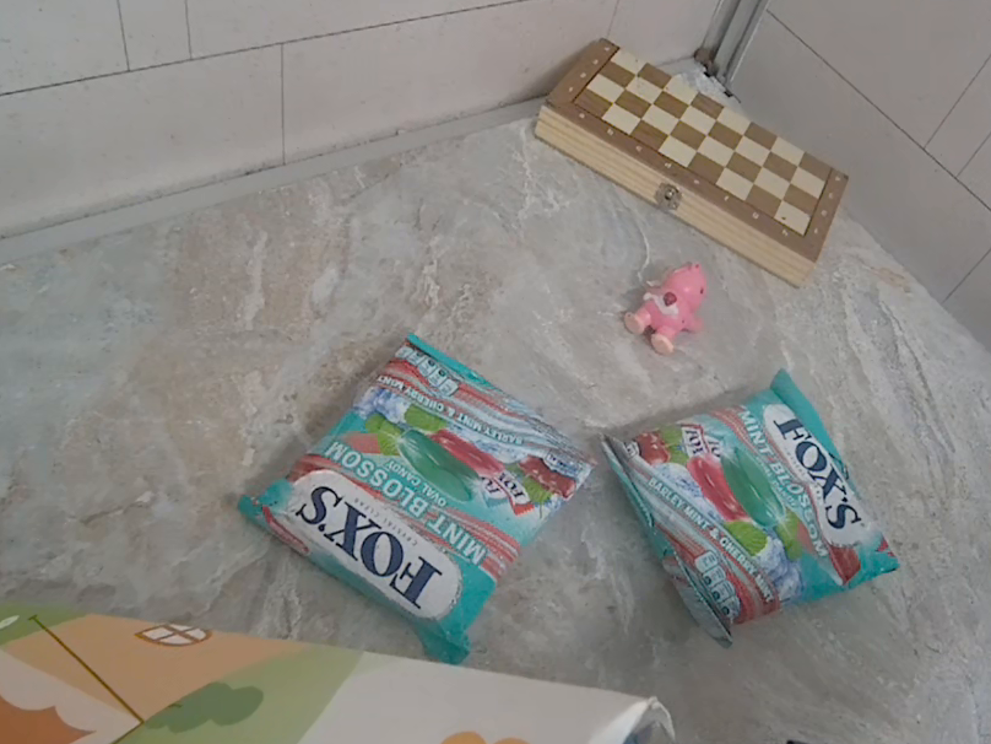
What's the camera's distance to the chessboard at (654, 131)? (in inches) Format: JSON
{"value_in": 26.0}

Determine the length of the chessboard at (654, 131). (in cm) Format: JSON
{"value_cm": 24.2}

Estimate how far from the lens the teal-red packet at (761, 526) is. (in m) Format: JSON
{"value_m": 0.466}

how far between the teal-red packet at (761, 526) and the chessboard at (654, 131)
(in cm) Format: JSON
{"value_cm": 33.5}

